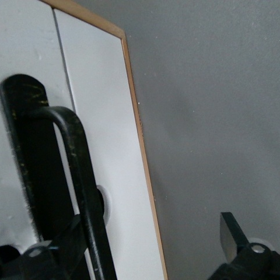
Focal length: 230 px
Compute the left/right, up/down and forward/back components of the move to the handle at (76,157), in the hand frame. Left: 4.1 cm / up: 5.7 cm / back: 3.3 cm.
